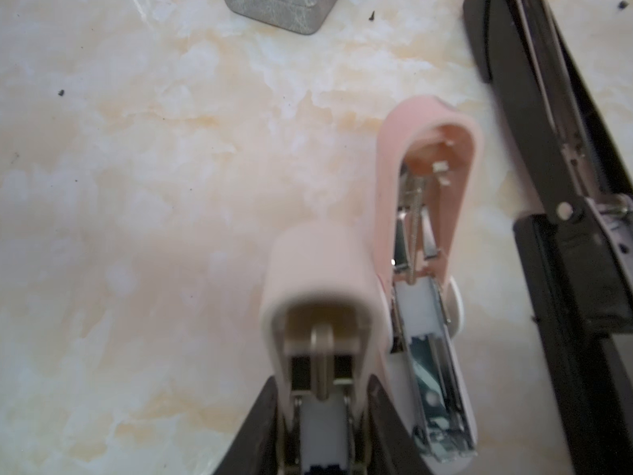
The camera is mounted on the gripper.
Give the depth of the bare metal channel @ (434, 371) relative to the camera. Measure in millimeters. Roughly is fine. 93
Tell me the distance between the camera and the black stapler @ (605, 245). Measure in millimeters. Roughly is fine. 89
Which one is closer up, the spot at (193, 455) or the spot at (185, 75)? spot at (193, 455)
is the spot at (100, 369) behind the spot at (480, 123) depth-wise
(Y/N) N.
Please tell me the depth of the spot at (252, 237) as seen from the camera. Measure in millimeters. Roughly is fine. 128
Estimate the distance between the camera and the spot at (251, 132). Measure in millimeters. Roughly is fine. 146
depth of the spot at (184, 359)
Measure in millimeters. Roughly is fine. 114
